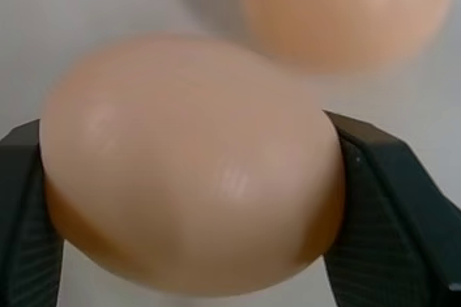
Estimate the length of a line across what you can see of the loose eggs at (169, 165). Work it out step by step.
Actual span ≈ 4.4 cm
Endpoints: (43, 165), (342, 165)
Apparent span = 342 - 43 = 299 px
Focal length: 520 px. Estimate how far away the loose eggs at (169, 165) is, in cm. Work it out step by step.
Distance = focal length * actual span / apparent span = 520 * 4.4 / 299 = 7.7 cm
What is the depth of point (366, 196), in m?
0.071
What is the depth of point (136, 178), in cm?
7.0
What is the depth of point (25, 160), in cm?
7.4
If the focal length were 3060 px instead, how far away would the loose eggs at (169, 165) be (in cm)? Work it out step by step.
Distance = focal length * actual span / apparent span = 3060 * 4.4 / 299 = 45.0 cm
